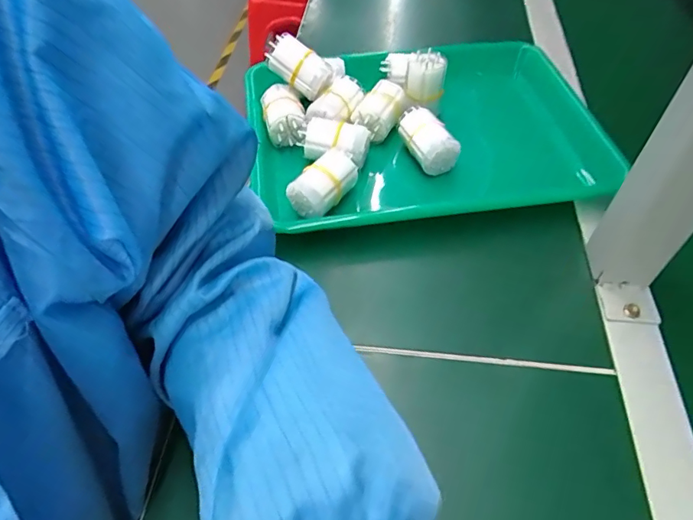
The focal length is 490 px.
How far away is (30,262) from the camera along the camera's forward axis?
6.72 inches

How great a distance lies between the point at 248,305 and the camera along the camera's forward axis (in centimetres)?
25.5

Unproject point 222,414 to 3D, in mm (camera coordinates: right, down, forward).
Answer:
(-52, 65, 207)

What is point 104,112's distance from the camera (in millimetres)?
186

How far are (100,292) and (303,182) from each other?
0.731 ft

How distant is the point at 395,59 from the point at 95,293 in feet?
1.390

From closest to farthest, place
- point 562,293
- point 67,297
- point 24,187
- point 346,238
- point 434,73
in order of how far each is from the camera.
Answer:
point 24,187 → point 67,297 → point 562,293 → point 346,238 → point 434,73

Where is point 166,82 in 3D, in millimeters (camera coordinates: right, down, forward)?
(-69, -68, 188)

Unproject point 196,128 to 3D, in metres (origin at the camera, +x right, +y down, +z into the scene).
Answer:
(-0.062, -0.055, 0.205)

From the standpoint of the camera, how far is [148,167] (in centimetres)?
19.8

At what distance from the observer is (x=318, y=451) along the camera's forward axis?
16.7 cm

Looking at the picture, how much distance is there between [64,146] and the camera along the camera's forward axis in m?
0.170

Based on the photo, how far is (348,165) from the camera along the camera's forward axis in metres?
0.427

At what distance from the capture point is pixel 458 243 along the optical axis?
425mm

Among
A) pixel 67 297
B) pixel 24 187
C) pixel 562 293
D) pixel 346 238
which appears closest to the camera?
pixel 24 187

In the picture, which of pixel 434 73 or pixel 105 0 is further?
pixel 434 73

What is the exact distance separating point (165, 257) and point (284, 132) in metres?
0.257

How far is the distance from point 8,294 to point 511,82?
0.549 m

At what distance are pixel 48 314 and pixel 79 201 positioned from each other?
0.043 m

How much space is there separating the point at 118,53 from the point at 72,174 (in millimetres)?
47

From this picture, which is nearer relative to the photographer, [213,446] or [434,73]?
[213,446]

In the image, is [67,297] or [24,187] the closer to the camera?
[24,187]

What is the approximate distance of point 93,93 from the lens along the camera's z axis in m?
0.182
